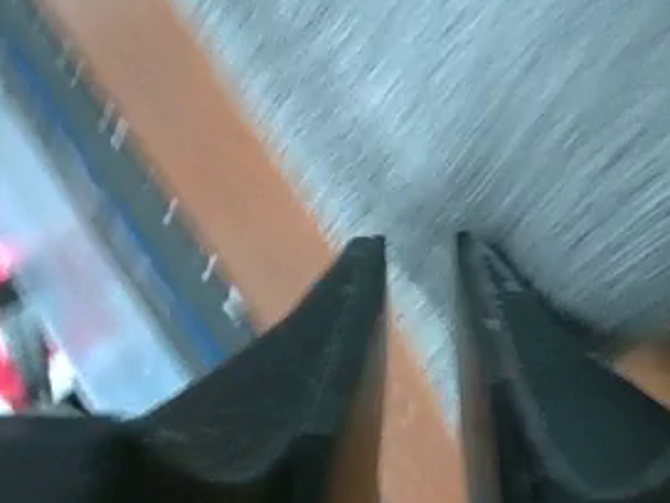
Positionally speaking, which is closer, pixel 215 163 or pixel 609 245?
pixel 609 245

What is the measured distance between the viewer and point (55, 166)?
0.42 metres

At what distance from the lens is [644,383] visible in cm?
14.2

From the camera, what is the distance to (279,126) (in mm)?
182

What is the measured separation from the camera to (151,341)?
0.45 meters

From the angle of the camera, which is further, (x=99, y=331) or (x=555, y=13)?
(x=99, y=331)

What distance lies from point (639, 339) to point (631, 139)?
31mm

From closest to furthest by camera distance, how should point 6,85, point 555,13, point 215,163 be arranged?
point 555,13 < point 215,163 < point 6,85

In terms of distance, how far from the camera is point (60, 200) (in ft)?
1.49

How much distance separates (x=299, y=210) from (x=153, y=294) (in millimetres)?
174

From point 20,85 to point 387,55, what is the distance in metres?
0.29

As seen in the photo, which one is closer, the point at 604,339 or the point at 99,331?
the point at 604,339

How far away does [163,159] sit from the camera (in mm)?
298

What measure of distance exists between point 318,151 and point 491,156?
0.156ft

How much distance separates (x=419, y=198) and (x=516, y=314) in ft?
0.16

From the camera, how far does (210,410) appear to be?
8.4 cm

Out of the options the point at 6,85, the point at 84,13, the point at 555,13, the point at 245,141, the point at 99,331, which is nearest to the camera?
the point at 555,13

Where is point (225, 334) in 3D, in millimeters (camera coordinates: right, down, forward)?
(-36, 27, 338)

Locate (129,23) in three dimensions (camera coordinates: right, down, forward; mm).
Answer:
(-55, -61, 259)

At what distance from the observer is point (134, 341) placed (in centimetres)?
48.3

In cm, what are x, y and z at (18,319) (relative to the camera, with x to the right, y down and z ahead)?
(-27.6, 5.7, 89.2)

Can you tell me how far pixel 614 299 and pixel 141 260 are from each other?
0.891 ft

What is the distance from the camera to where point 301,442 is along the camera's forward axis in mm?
75
